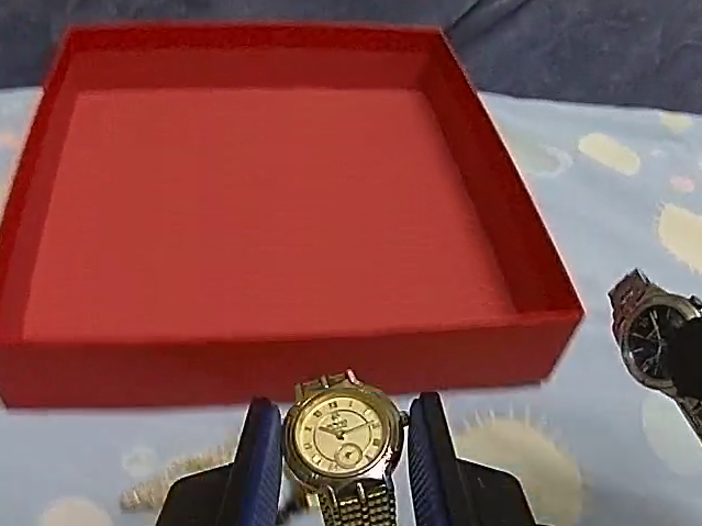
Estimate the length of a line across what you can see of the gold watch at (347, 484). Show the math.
Actual span ≈ 1.7 cm
Edges: (297, 483), (394, 486)
Apparent span = √((394 - 297)² + (486 - 483)²) = 97 px
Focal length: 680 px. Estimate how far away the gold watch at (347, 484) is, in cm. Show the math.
Depth = focal length × actual span / apparent span = 680 × 1.7 / 97 = 11.9 cm
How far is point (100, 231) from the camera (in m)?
0.330
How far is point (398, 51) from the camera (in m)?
0.430
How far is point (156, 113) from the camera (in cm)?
40.5
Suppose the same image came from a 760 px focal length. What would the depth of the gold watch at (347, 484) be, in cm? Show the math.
Depth = focal length × actual span / apparent span = 760 × 1.7 / 97 = 13.3 cm
